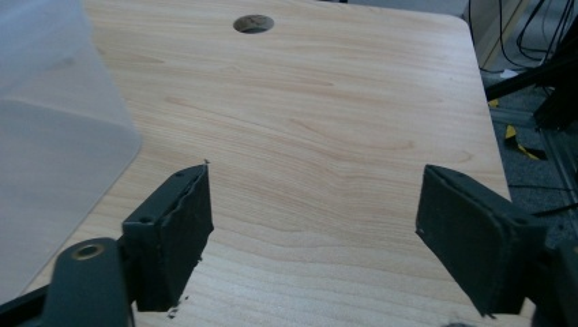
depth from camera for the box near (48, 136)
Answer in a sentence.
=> Relative to the camera, the box near (48, 136) sits at a depth of 6.2 inches.
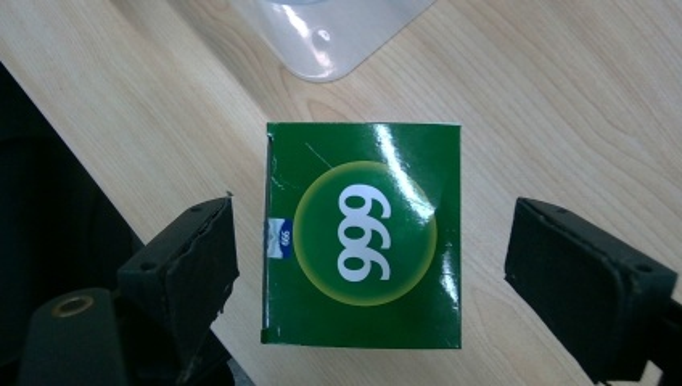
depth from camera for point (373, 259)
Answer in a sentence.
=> Relative to the camera, point (373, 259) sits at a depth of 5.1 inches.
